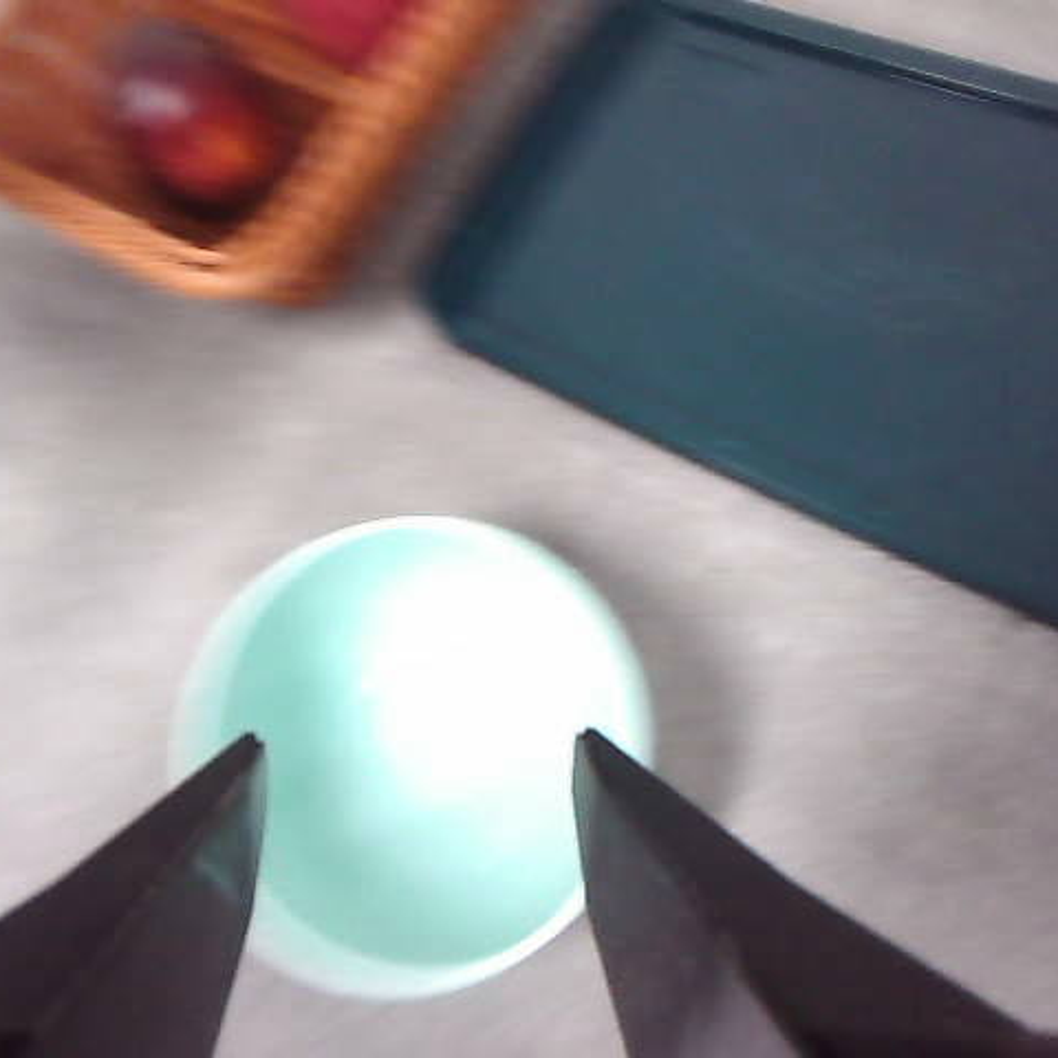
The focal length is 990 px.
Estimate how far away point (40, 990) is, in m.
0.07
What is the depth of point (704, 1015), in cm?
8.0
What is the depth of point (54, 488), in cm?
38.5
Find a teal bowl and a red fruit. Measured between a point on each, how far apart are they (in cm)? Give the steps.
Teal bowl: at (419, 666), depth ≈ 31.8 cm
Red fruit: at (199, 122), depth ≈ 34.7 cm
Difference in the image plane ≈ 20.1 cm
Depth difference = 34.7 − 31.8 = 2.9 cm
Distance = √(difference in the image plane² + depth difference²) = √(20.1² + 2.9²) = 20.3 cm
